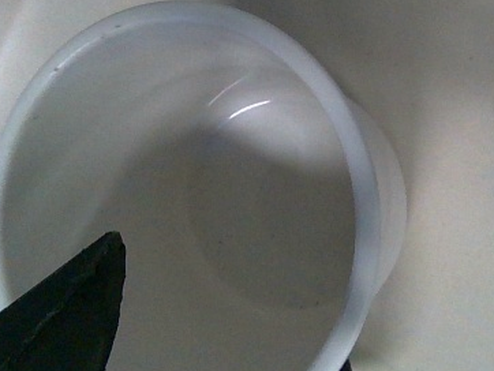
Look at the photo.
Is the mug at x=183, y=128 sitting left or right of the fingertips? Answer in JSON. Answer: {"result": "left"}
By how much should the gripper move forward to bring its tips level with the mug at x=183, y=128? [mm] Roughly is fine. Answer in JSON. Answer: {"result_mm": 88}
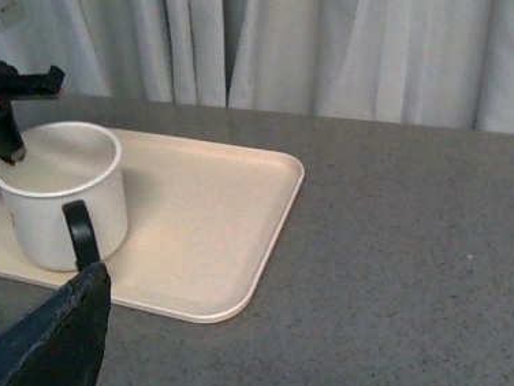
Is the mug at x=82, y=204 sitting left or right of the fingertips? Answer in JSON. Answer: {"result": "left"}
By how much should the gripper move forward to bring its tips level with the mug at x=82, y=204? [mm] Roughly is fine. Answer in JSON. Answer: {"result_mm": 244}
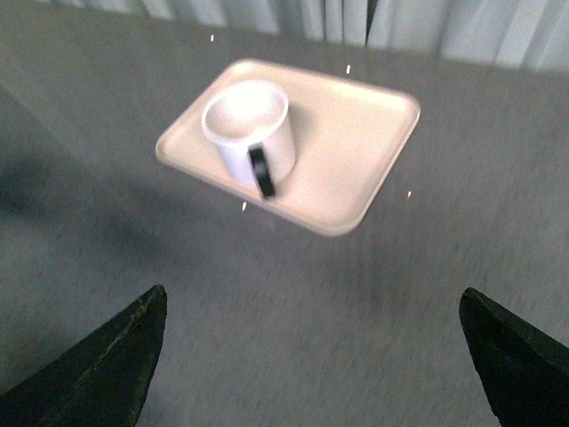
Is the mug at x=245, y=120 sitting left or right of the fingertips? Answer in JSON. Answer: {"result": "left"}
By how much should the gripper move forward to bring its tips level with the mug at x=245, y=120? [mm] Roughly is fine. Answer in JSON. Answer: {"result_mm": 351}
